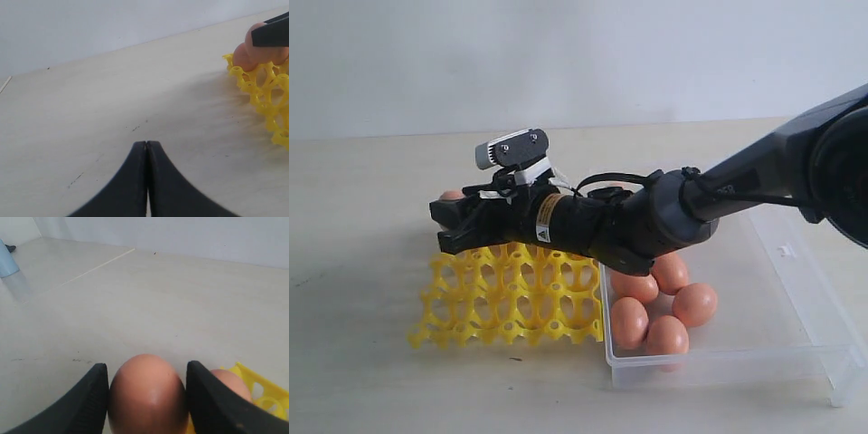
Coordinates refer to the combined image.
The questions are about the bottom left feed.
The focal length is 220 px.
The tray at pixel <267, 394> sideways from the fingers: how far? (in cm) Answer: I need to move sideways to line up with the tray at pixel <267, 394>, and the move is 9.5 cm right.
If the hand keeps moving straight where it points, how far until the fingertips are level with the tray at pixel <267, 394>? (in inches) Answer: Ignoring sideways offset, the tray at pixel <267, 394> is ahead of the fingertips along the tool axis by 1.6 in.
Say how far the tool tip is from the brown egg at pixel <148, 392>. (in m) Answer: The brown egg at pixel <148, 392> is located 0.017 m from the end effector's fingertips.
